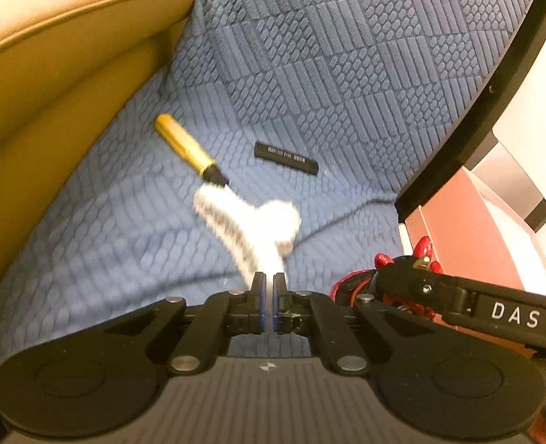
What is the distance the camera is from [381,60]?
0.269 metres

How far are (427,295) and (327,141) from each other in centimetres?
24.3

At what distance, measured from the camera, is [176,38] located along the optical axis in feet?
0.890

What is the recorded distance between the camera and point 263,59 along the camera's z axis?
0.282m

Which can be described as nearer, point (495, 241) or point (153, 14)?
point (153, 14)

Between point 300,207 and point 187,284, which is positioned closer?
point 187,284

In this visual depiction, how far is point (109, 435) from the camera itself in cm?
3.5

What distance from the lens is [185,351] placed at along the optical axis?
0.218 ft

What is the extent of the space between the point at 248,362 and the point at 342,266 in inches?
9.86

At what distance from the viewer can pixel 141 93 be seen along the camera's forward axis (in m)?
0.270

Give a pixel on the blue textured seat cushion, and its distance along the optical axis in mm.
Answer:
(308, 90), 308 mm

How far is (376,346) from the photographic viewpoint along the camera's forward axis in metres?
0.074

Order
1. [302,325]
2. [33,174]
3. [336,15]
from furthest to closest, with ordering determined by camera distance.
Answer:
1. [336,15]
2. [33,174]
3. [302,325]

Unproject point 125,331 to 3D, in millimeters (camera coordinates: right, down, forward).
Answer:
(-47, 35, 77)

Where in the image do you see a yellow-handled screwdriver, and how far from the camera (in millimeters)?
[187,150], 282 millimeters

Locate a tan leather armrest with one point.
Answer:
[43, 90]

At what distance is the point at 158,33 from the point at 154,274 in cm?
24.4

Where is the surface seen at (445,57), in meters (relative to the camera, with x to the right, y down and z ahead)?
(0.200, -0.190, 0.244)

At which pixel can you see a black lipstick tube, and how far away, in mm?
(285, 158), 341 mm

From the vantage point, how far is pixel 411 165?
0.360 metres

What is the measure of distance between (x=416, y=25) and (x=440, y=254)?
269mm
